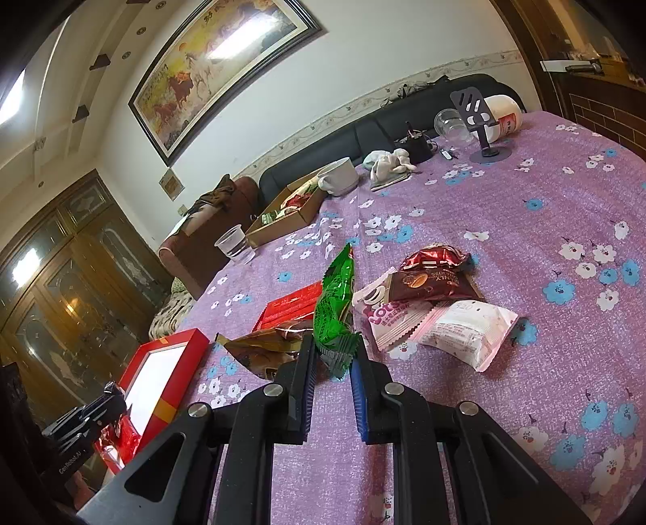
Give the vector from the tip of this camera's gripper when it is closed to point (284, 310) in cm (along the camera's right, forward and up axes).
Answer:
(-5.2, 14.3, 0.0)

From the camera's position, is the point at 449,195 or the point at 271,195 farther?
the point at 271,195

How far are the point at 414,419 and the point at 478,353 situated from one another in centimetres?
8.7

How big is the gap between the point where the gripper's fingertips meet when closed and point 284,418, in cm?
6.4

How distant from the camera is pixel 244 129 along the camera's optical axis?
162.6 cm

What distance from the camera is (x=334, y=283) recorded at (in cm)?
11.2

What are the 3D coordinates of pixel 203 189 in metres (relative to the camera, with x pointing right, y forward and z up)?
(-1.233, 2.096, 0.864)

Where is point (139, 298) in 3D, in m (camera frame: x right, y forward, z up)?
(-2.460, 2.515, -0.259)

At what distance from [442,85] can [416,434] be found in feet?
5.390

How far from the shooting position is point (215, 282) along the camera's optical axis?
0.535m

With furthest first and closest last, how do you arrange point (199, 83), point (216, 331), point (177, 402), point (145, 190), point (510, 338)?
point (145, 190), point (199, 83), point (216, 331), point (177, 402), point (510, 338)

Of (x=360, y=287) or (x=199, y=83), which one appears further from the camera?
(x=199, y=83)

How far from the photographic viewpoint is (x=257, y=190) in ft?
6.107

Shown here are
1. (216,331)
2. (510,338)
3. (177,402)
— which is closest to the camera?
(510,338)

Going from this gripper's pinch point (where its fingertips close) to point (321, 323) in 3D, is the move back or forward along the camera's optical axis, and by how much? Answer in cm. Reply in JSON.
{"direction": "back", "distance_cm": 2.8}

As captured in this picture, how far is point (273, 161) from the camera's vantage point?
1.758 metres

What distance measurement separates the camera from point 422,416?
6.2 centimetres

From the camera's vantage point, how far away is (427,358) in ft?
0.517

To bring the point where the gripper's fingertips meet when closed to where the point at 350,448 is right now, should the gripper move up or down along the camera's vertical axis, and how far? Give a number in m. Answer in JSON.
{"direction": "down", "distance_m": 0.072}

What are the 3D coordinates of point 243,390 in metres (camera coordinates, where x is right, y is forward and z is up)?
(-0.089, 0.228, -0.117)

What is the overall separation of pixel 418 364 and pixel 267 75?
6.405 ft

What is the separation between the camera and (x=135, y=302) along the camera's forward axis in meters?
2.460

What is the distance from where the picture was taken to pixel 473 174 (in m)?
0.301

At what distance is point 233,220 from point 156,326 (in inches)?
60.14

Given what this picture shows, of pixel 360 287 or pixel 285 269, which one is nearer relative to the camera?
pixel 360 287

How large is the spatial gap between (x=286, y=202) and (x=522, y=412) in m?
0.681

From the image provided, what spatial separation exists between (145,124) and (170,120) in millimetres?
419
